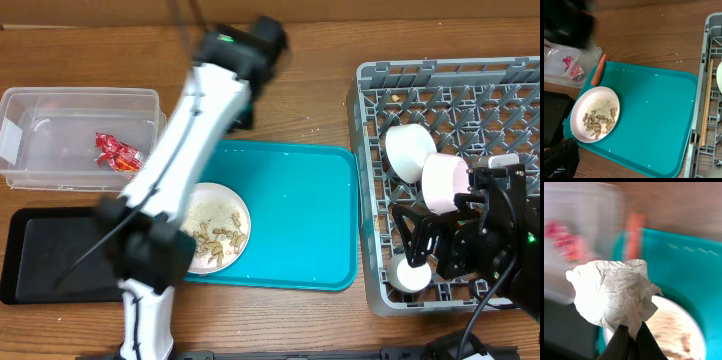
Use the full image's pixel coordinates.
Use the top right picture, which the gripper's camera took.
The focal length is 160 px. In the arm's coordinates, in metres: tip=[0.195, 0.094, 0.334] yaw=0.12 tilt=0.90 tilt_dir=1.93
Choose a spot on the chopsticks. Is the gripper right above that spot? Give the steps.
Chopsticks: pixel (706, 107)
Where the gripper would land: (691, 158)
Gap right in the image ≈ 0.045 m
Gap up in the image ≈ 0.124 m
Image right, in the arm's axes = (cos(yaw), sin(yaw)) = (cos(0.12), sin(0.12)) = (0.993, 0.120)
Image up, in the arm's axes = (-sin(yaw), cos(yaw)) = (-0.120, 0.993)
Move = gap right · image right + gap up · image up = 0.045 · (0.993, 0.120) + 0.124 · (-0.120, 0.993) = (0.030, 0.129) m
Target = tip + move = (0.195, 0.094) + (0.030, 0.129) = (0.225, 0.223) m
Distance to move = √(0.030² + 0.129²) = 0.132 m
Lined up (within 0.02 m)? 0.132 ≥ 0.02, so no
